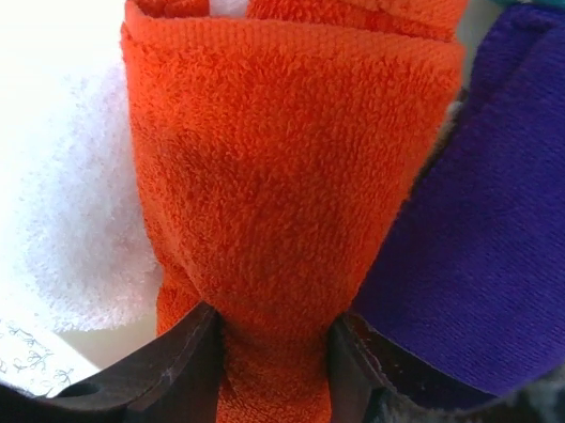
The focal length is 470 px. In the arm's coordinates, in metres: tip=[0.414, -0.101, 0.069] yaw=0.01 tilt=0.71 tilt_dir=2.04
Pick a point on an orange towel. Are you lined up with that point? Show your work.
Orange towel: pixel (293, 97)
Going straight down, the gripper lands at: (274, 304)
Gap right in the image ≈ 0.021 m
Gap up in the image ≈ 0.061 m
Image right, in the arm's axes = (cos(yaw), sin(yaw)) = (cos(0.01), sin(0.01)) = (1.000, 0.010)
Image up, in the arm's axes = (-sin(yaw), cos(yaw)) = (-0.010, 1.000)
Move = gap right * image right + gap up * image up = 0.021 * (1.000, 0.010) + 0.061 * (-0.010, 1.000) = (0.020, 0.061) m
Goal = tip + move = (0.414, -0.101) + (0.020, 0.061) = (0.434, -0.040) m
Distance to move = sqrt(0.020^2 + 0.061^2) = 0.064 m
Lined up (within 0.02 m)? 0.064 >= 0.02, so no
